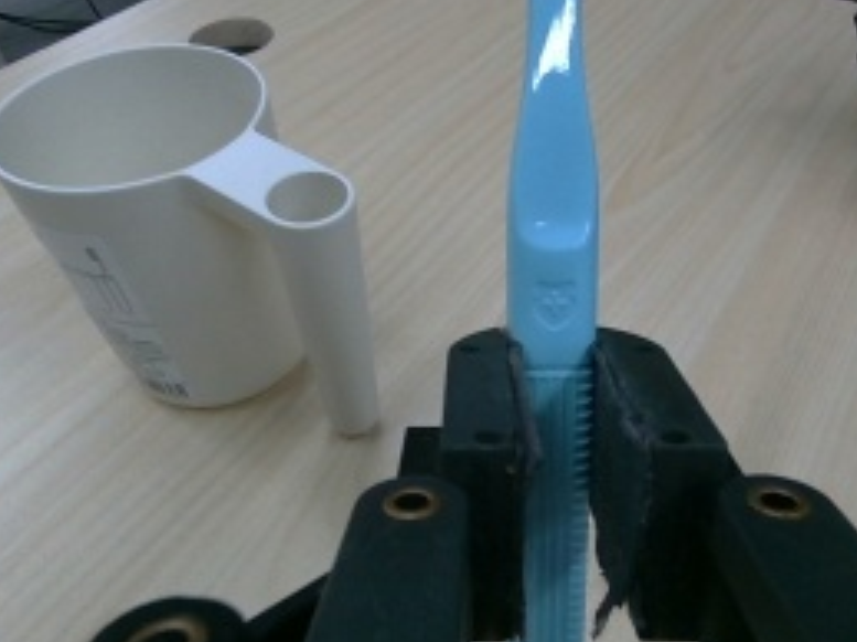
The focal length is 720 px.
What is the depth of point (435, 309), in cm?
28.1
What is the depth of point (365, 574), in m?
0.060
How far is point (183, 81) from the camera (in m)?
0.226
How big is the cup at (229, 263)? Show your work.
Actual size ≈ 13.8 cm
Edge pixels: (92, 59), (344, 432)
Size in pixels = sqrt((344 - 92)^2 + (432 - 59)^2) = 450 px
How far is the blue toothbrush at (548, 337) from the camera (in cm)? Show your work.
Actual size ≈ 1.0 cm
Edge pixels: (517, 337), (593, 337)
Size in pixels = 593 - 517 = 76 px
Depth = focal length * actual size / size in pixels = 720 * 1.0 / 76 = 9.5 cm
